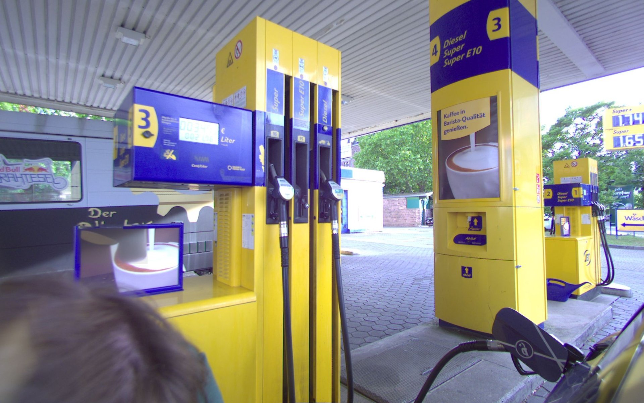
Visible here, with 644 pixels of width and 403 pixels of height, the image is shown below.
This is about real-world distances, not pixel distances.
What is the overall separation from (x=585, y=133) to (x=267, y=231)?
23.9 metres

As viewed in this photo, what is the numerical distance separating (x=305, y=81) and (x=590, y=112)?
91.2ft

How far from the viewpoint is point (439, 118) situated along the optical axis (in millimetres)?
3810

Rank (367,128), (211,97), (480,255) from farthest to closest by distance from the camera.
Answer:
(367,128) > (480,255) > (211,97)

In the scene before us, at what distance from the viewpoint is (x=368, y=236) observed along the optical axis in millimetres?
20746

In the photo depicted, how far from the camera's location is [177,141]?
1415mm

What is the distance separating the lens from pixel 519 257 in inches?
450

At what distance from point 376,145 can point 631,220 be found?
25.6 meters

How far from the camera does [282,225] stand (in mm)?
20029

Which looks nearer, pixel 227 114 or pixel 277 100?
pixel 227 114

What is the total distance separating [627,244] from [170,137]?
66.9 ft

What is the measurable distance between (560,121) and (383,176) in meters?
12.7

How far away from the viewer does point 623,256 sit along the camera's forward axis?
12.7 m

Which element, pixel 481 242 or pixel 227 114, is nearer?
pixel 227 114

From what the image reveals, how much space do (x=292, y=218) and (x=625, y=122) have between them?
17804 millimetres

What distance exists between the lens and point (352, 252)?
11173mm

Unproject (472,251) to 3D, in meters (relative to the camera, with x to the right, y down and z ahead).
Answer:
(6.15, 2.04, 13.26)

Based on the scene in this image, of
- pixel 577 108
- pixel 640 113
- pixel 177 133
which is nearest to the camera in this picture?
pixel 177 133

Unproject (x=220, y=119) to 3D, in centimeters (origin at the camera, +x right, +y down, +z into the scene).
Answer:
(-41, -32, 139)

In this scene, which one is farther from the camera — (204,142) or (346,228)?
(346,228)

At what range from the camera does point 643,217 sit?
59.3 ft

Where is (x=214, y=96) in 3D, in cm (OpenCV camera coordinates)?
(-41, -39, 132)

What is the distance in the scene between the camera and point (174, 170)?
1.19 m
